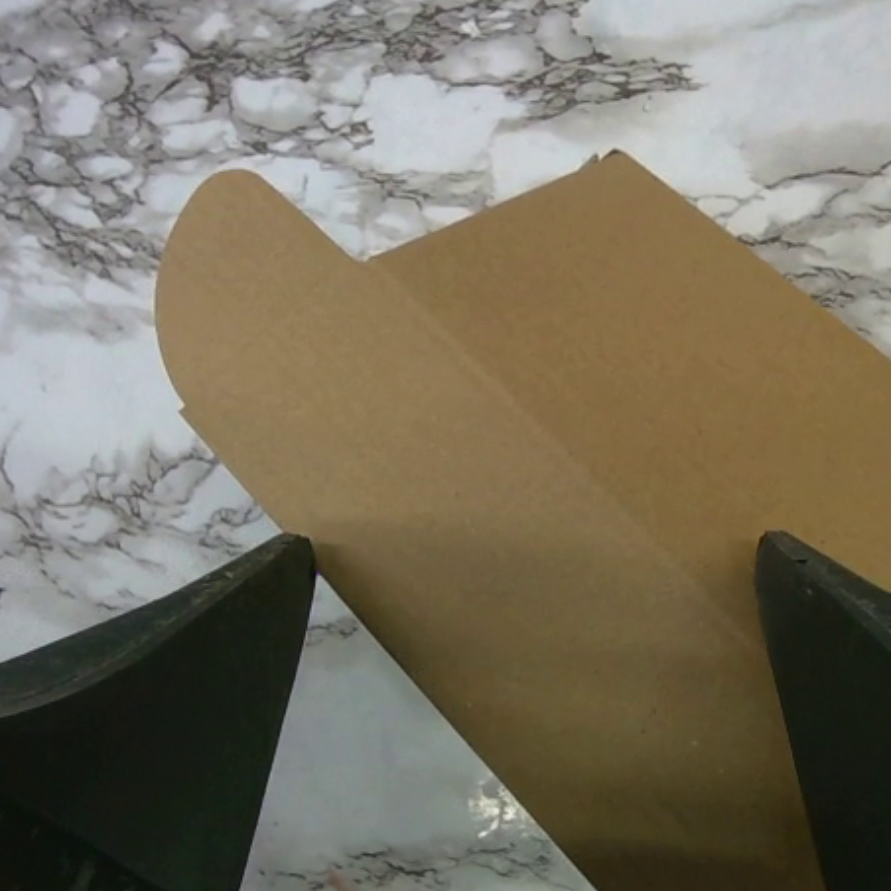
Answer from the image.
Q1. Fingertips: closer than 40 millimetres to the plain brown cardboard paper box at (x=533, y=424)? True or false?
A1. True.

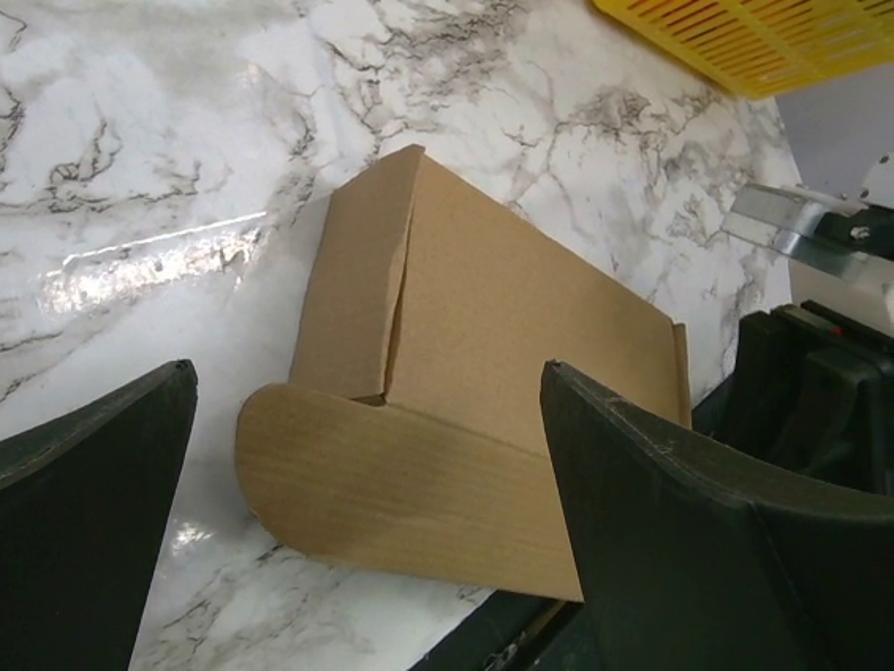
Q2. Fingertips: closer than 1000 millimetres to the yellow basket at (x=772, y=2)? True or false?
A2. True.

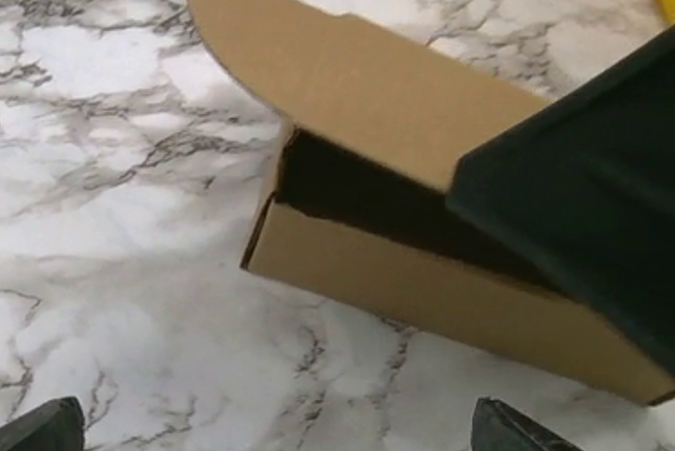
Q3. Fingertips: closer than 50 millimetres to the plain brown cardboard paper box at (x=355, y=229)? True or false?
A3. False.

